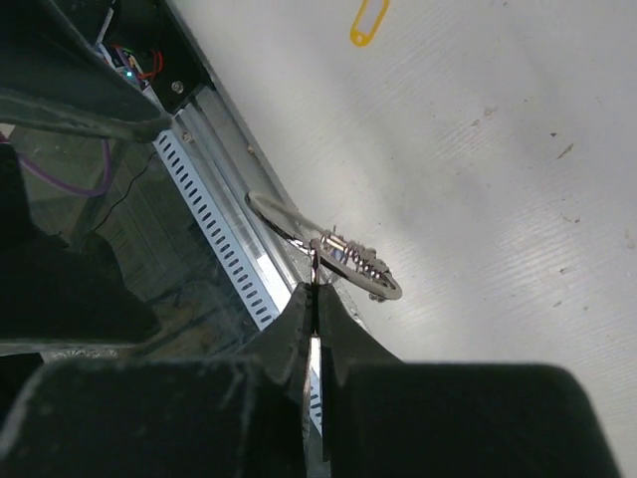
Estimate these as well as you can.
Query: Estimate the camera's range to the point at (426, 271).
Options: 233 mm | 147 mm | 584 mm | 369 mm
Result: 369 mm
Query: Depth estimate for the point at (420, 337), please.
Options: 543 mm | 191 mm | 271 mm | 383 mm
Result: 383 mm
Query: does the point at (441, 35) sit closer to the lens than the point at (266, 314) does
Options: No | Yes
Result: Yes
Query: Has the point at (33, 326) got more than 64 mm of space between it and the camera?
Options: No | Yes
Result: Yes
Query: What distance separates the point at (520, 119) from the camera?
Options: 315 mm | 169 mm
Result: 315 mm
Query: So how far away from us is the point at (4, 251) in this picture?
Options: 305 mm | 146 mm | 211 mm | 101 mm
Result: 146 mm
